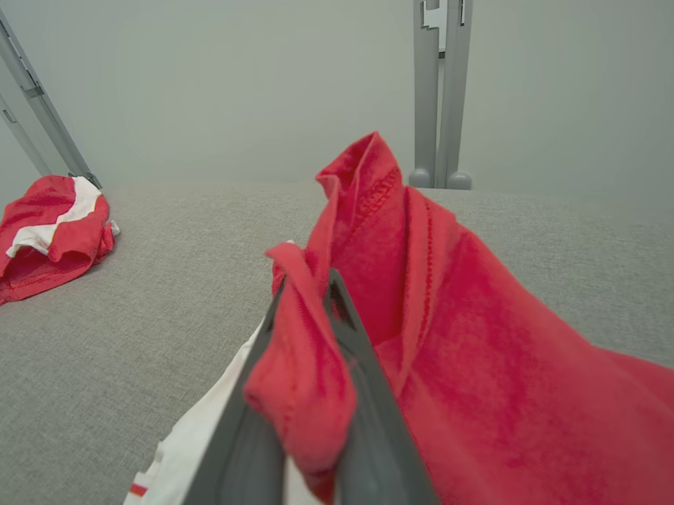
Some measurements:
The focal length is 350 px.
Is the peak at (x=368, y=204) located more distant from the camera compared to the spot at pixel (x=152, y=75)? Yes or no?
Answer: No
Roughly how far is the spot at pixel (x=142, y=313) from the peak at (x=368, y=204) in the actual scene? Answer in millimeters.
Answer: 213 mm
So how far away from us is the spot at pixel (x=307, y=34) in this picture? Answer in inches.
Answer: 23.0 in
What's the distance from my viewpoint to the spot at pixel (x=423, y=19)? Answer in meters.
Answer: 0.525 m
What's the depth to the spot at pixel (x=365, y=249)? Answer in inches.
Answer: 4.9 in
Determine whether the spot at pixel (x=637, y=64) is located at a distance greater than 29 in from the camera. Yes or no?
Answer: No
